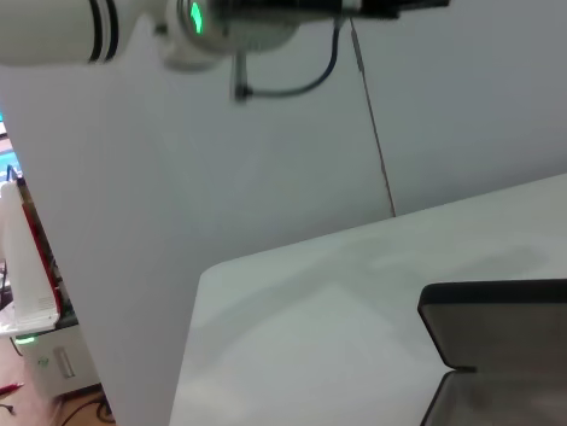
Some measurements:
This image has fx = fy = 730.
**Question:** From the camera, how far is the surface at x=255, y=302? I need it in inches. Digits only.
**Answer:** 26.6

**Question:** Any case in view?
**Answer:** yep

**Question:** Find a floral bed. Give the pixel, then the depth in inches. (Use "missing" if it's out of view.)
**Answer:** missing

